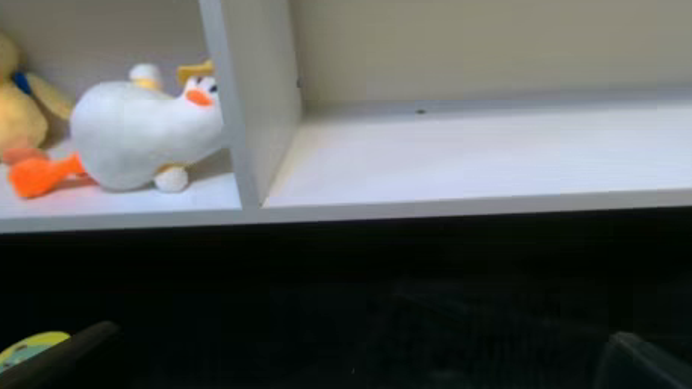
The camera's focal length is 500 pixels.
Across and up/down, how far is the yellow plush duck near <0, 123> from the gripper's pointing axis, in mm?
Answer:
Left 306 mm; down 76 mm.
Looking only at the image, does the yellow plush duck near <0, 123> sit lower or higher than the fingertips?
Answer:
Higher.
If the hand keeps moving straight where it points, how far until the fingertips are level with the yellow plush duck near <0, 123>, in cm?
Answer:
30.3 cm.
